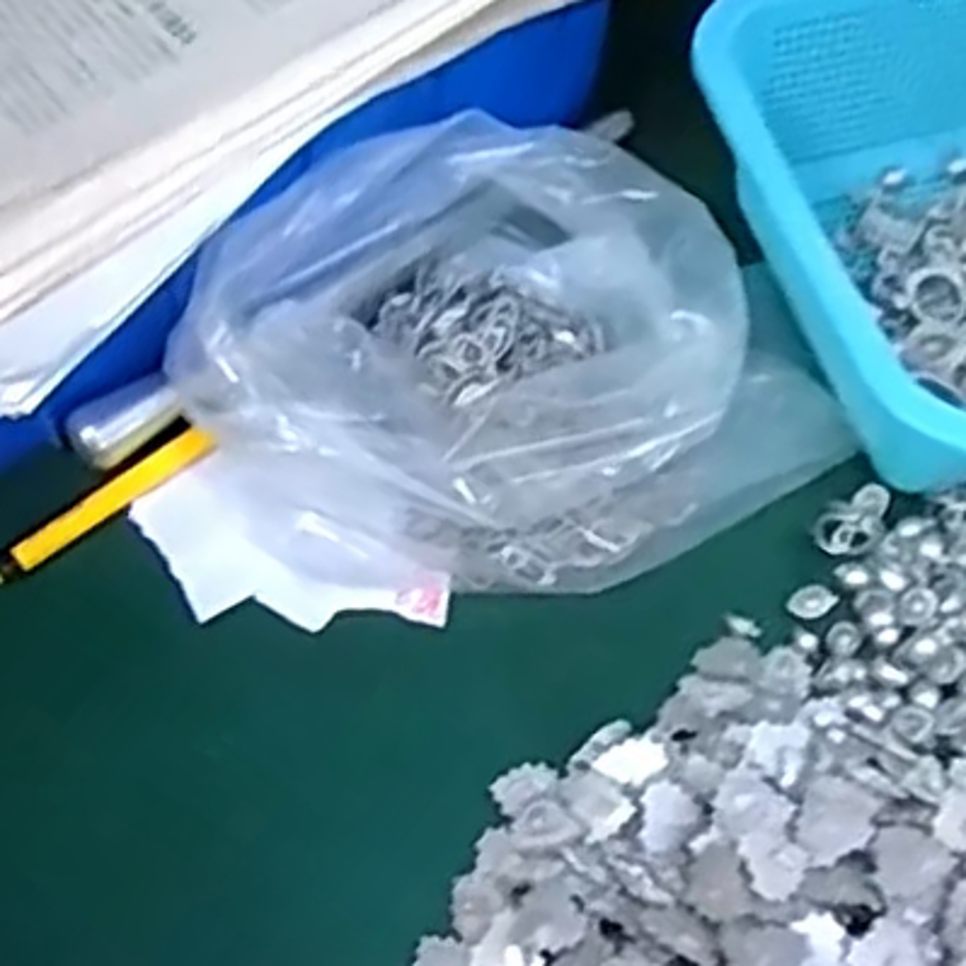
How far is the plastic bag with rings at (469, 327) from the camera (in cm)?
43.8
